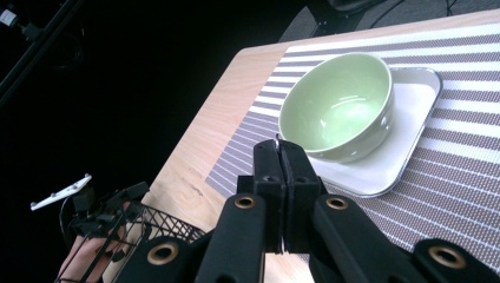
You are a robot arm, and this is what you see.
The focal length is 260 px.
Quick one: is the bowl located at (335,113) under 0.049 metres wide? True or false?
False.
